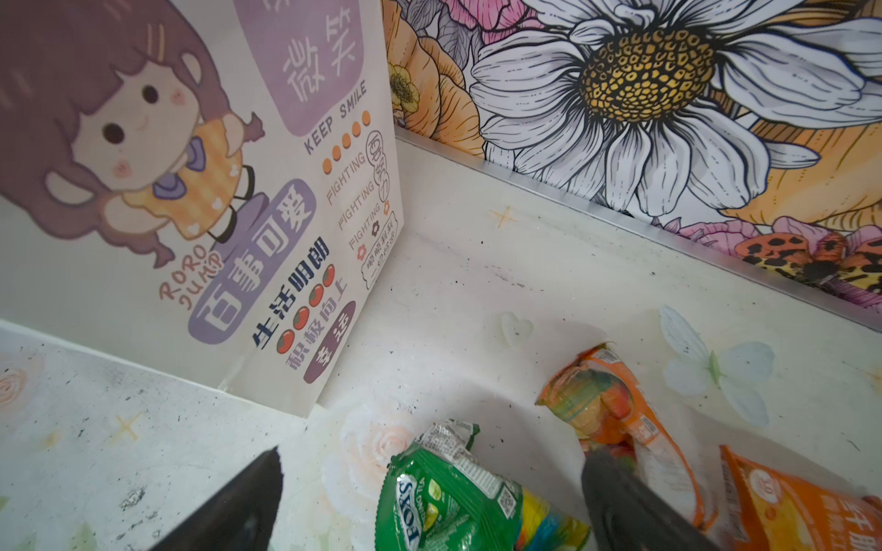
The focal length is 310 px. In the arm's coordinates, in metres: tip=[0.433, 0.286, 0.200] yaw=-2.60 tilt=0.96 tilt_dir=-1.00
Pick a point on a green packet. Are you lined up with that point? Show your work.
Green packet: at (448, 506)
Spot straight below the gripper: (435, 469)
Error right in the image ≈ 0.008 m
Error up in the image ≈ -0.020 m
Image right, in the arm's axes = (cos(yaw), sin(yaw)) = (cos(-2.60), sin(-2.60)) = (-0.857, -0.516)
Image up, in the arm's axes = (-sin(yaw), cos(yaw)) = (0.516, -0.857)
Move = error right × image right + error up × image up = 0.008 × (-0.857, -0.516) + (-0.020) × (0.516, -0.857) = (-0.017, 0.013) m
New position = tip + move = (0.433, 0.286) + (-0.017, 0.013) = (0.416, 0.299) m
Distance to move = √((-0.017)² + 0.013²) = 0.021 m
Lined up (within 0.02 m)? 0.021 ≥ 0.02, so no
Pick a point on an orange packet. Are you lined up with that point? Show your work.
Orange packet: at (785, 513)
Spot straight below the gripper: (435, 469)
Error right in the image ≈ 0.237 m
Error up in the image ≈ -0.026 m
Image right, in the arm's axes = (cos(yaw), sin(yaw)) = (cos(-2.60), sin(-2.60)) = (-0.857, -0.516)
Image up, in the arm's axes = (-sin(yaw), cos(yaw)) = (0.516, -0.857)
Move = error right × image right + error up × image up = 0.237 × (-0.857, -0.516) + (-0.026) × (0.516, -0.857) = (-0.217, -0.100) m
New position = tip + move = (0.433, 0.286) + (-0.217, -0.100) = (0.216, 0.186) m
Distance to move = √((-0.217)² + (-0.100)²) = 0.239 m
Lined up (within 0.02 m)? 0.239 ≥ 0.02, so no
